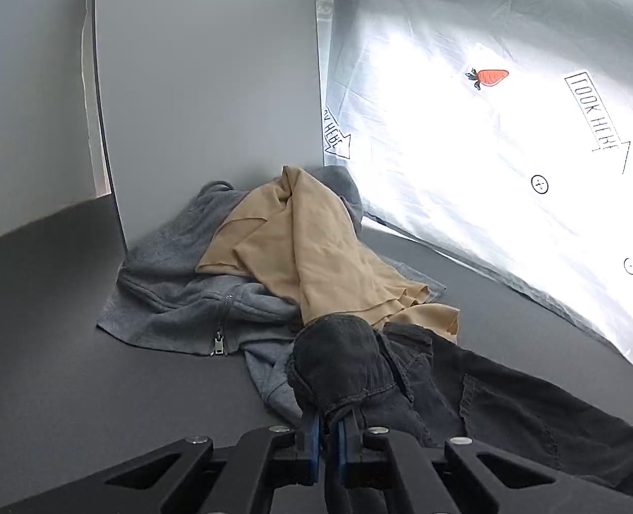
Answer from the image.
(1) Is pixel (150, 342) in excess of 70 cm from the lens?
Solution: no
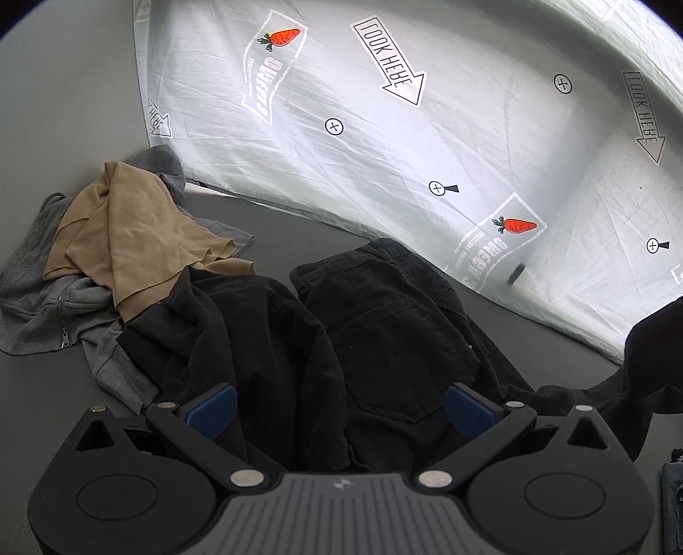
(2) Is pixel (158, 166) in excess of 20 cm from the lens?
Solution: yes
